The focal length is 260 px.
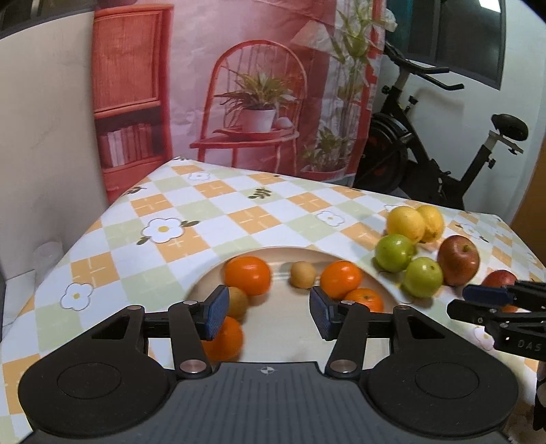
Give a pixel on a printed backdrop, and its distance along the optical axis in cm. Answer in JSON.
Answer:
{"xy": [239, 85], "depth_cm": 72.2}

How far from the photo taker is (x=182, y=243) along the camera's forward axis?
0.976 ft

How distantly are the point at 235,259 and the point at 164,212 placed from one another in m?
0.173

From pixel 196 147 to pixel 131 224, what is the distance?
50.8 cm

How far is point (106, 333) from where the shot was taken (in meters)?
0.074

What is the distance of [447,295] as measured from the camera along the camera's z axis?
262 mm

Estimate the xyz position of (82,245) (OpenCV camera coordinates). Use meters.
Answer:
(-0.240, 0.019, 0.266)

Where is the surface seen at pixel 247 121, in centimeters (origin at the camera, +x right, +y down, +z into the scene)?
(-7.1, -37.1, 81.7)

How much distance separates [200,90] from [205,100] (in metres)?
0.037

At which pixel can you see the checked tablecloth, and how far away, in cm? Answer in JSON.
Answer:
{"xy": [212, 205], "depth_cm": 37.7}

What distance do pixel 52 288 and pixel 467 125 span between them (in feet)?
5.790

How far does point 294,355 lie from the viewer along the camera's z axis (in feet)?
0.627

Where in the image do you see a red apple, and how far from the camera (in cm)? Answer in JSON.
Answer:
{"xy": [458, 260], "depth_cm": 25.2}

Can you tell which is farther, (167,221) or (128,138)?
(128,138)

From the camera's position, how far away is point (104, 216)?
32.5 centimetres

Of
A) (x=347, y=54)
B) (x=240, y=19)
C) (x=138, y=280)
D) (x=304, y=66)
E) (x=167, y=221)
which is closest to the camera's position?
(x=138, y=280)

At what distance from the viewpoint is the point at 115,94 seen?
0.504 meters

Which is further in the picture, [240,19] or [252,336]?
[240,19]

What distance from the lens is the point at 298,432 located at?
1.53 inches

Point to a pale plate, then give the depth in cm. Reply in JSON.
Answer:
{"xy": [273, 254], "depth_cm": 26.3}

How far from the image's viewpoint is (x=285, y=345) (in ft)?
0.651

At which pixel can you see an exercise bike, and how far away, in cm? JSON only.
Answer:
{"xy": [411, 135], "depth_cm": 115.2}
